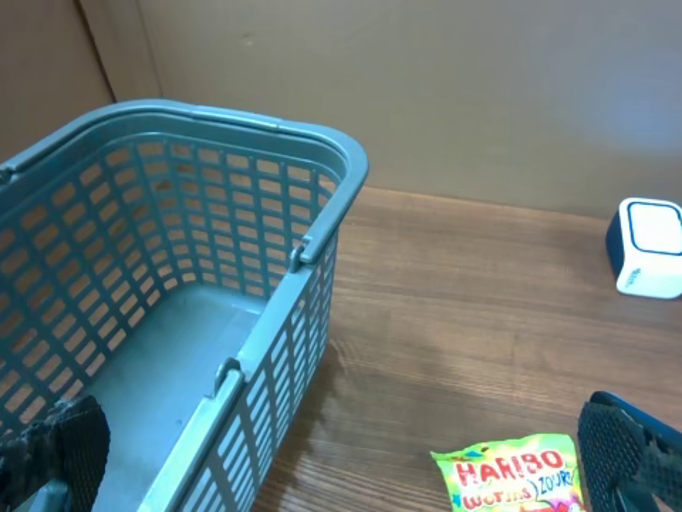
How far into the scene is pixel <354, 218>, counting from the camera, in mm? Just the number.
790
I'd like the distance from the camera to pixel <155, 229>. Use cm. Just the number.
57.1
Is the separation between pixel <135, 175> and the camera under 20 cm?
Nope
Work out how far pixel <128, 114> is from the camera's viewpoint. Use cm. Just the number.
48.7
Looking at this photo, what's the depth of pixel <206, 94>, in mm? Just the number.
817
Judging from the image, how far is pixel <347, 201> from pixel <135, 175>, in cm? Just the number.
29.6
